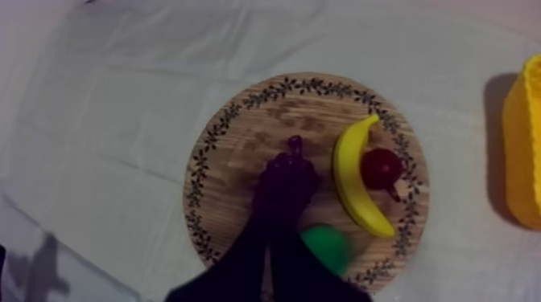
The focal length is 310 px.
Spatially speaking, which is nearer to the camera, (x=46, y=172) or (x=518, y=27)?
(x=518, y=27)

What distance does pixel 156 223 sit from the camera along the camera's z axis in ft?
1.309

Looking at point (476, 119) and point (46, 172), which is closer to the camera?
point (476, 119)

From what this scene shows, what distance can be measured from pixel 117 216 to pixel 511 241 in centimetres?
54.9

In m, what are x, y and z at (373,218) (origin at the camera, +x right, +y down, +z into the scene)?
(0.102, 0.072, 0.322)

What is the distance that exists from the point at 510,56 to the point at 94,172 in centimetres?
68.7

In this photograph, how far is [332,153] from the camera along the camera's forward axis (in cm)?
38.3

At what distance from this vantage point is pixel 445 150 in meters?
0.361

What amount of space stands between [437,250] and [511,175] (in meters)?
0.131

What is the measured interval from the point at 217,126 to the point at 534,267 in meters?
0.476

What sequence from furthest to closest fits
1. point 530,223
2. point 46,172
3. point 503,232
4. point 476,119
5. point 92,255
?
point 46,172, point 92,255, point 476,119, point 503,232, point 530,223

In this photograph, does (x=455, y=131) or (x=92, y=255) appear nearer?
(x=455, y=131)

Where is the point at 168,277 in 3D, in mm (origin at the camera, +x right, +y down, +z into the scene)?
(-147, 167, 375)

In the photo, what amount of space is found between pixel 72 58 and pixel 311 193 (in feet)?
1.825

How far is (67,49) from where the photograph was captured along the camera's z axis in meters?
0.541

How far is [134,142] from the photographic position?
440 mm

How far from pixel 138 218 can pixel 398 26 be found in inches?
18.60

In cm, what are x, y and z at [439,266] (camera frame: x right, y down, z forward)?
(19.4, 13.8, 32.3)

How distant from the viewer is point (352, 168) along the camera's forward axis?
1.113 feet

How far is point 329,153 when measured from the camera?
38.3 centimetres

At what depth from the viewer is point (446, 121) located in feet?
1.216

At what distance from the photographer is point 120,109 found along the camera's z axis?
46.3cm

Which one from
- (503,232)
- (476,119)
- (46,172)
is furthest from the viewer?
(46,172)
